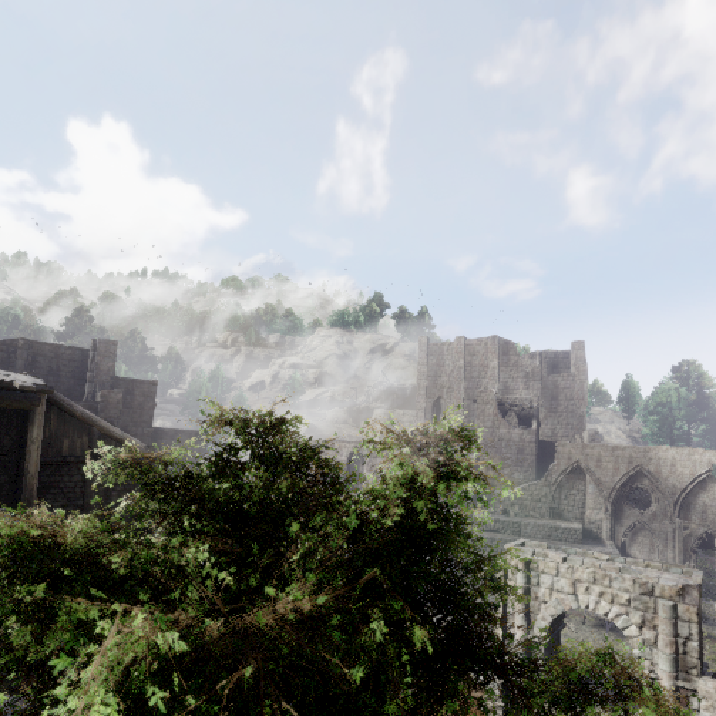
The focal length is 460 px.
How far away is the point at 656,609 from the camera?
1366 centimetres

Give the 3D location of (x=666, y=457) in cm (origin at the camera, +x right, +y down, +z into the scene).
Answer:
(2134, 697, 3045)

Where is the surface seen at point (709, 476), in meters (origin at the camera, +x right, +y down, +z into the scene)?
(23.18, 7.87, 28.93)

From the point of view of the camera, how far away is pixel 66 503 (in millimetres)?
18410

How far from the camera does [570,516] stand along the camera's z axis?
33274 mm

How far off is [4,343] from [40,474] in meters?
22.8

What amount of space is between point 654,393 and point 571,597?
194 feet

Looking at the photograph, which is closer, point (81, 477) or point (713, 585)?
point (81, 477)

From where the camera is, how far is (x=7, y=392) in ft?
51.8

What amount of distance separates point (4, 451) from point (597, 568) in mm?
21942

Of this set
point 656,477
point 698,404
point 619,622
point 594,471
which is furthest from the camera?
point 698,404

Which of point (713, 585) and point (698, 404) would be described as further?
point (698, 404)

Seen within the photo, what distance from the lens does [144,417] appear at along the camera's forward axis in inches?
1722

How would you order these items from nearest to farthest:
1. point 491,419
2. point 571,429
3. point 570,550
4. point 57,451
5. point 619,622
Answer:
point 619,622 < point 570,550 < point 57,451 < point 491,419 < point 571,429

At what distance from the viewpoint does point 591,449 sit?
33.2 meters

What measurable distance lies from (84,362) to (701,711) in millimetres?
42405

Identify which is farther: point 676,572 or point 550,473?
point 550,473

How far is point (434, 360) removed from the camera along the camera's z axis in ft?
199

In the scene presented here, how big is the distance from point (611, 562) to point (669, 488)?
18.4 m

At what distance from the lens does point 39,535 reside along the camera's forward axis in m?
4.72

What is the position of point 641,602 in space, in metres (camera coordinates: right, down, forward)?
(9.19, 7.95, 13.96)

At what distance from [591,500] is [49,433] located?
33.9 meters

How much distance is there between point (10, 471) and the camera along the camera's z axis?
1726cm
